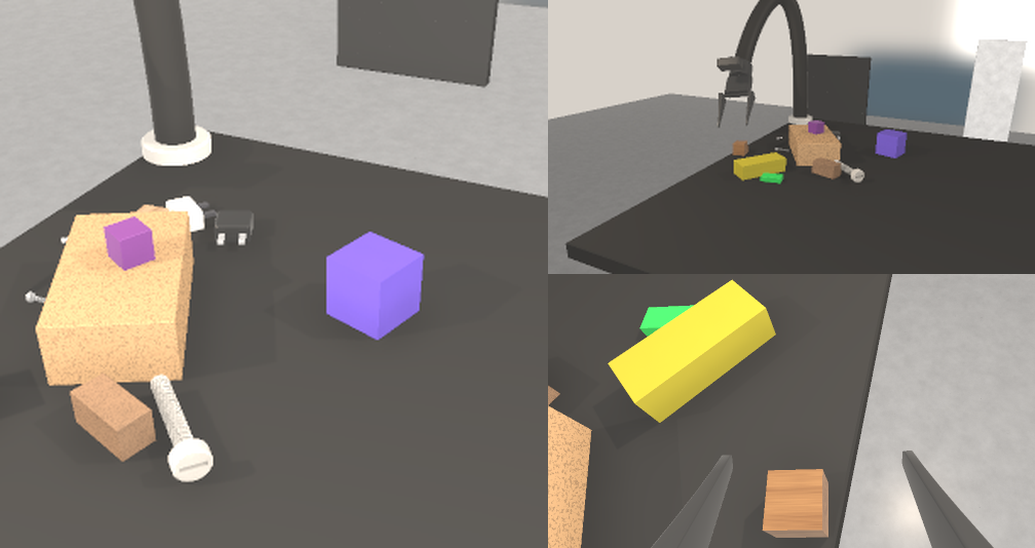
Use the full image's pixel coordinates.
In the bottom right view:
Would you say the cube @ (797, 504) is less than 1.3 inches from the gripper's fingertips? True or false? false
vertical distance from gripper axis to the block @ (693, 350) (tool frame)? up 0.9 inches
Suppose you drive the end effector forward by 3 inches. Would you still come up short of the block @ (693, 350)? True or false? true
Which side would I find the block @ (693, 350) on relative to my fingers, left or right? left
